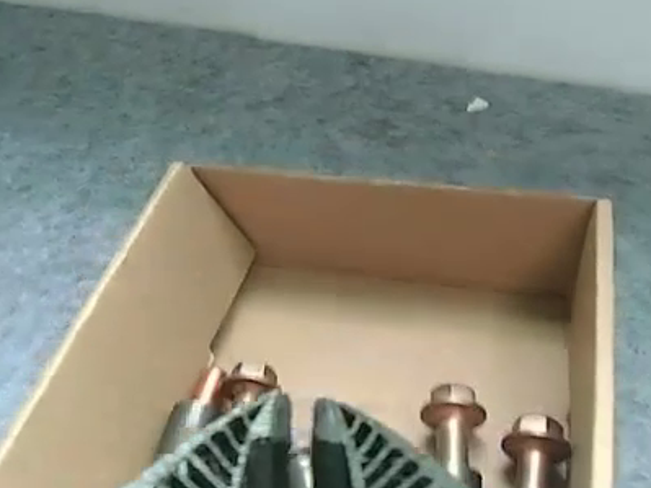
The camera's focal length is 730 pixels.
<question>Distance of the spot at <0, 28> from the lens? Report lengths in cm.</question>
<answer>47.8 centimeters</answer>
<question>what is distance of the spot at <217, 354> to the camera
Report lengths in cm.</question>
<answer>26.8 centimeters</answer>
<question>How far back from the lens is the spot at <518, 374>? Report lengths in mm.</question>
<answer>246 millimeters</answer>
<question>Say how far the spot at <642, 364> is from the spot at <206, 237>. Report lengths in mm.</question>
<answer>159 millimeters</answer>
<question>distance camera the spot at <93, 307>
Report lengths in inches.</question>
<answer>8.7 inches</answer>
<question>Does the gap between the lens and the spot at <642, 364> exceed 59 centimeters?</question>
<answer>No</answer>
